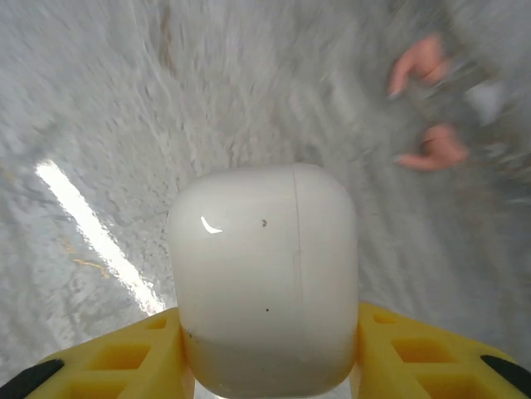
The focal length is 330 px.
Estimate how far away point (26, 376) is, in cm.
5.9
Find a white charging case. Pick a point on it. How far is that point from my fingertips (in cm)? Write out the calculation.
Where the fingertips would meet: pixel (270, 322), depth ≈ 9.3 cm
White charging case: pixel (264, 248), depth ≈ 7.1 cm
Forward = object depth - fingertip depth = 7.1 - 9.3 = -2.2 cm
Right of the fingertips ≈ -0.2 cm
Down from the fingertips ≈ -2.5 cm
Total distance = √(forward² + right² + down²) = √((-2.2)² + (-0.2)² + (-2.5)²) = 3.3 cm
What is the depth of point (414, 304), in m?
0.172
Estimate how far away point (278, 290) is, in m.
0.071
